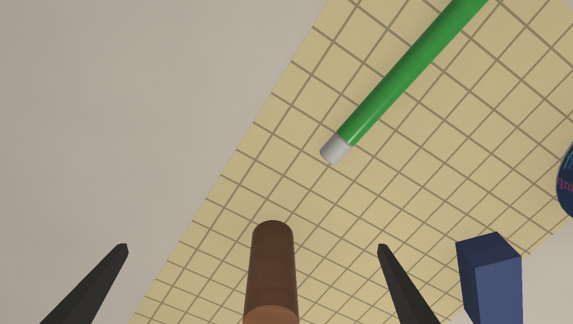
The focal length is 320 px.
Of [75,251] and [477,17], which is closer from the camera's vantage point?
[477,17]

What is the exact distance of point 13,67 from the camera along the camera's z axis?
0.157 meters

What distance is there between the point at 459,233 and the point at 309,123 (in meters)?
0.123

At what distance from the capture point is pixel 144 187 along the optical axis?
0.187m

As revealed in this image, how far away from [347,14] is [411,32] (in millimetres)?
32

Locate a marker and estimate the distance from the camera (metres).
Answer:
[401,77], 0.152 metres

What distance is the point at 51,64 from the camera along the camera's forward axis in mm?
157

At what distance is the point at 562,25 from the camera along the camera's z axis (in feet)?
0.508

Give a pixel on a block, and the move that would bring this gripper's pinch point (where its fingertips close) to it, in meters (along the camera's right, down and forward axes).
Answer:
(490, 279), offset (0.134, 0.038, 0.071)

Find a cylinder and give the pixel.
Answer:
[271, 277]

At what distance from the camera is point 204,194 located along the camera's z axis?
190 mm

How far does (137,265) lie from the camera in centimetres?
21.2

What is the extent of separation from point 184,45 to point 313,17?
0.207 ft

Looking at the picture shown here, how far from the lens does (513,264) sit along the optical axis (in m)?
0.188

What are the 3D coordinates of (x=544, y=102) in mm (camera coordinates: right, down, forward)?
(137, -31, 171)

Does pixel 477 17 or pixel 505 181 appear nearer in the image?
pixel 477 17

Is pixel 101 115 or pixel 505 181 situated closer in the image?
pixel 101 115

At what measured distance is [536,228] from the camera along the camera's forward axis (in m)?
0.206

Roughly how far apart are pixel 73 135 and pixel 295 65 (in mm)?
124

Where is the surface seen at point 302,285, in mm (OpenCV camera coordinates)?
(11, 85, 222)
